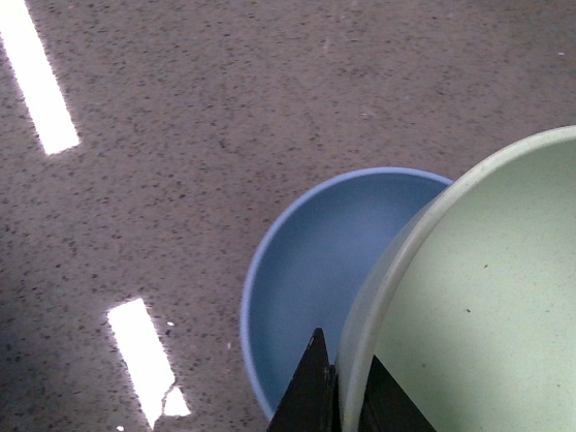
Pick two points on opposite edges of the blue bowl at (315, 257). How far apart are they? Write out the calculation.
Real size ~ 10.6 cm
Opposite edges: (249, 375), (385, 168)
Apparent size = sqrt((385 - 249)**2 + (375 - 168)**2) = 248 px
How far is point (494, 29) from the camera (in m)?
0.293
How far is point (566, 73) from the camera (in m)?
0.287
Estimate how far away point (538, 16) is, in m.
0.301
